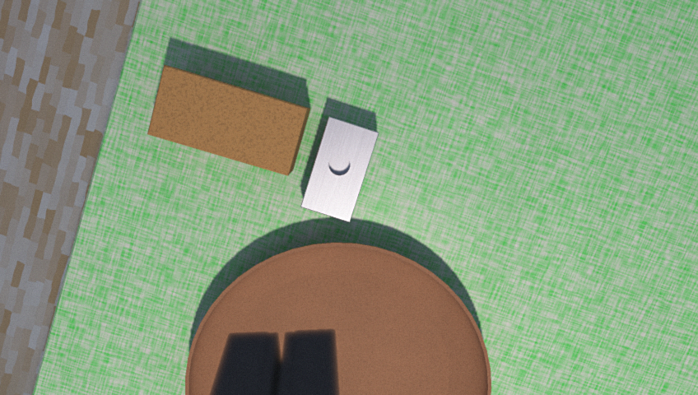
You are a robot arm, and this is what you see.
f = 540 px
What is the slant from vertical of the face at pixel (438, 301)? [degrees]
approx. 58°
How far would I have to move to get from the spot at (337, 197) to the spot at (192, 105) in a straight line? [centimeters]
approx. 11cm
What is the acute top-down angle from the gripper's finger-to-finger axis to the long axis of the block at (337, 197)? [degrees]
approx. 70°
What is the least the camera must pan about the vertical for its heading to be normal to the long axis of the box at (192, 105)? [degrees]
approx. 17°
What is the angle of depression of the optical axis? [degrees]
approx. 81°
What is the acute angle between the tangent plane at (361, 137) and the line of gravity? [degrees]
approx. 90°
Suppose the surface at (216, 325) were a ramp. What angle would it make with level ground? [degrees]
approx. 39°
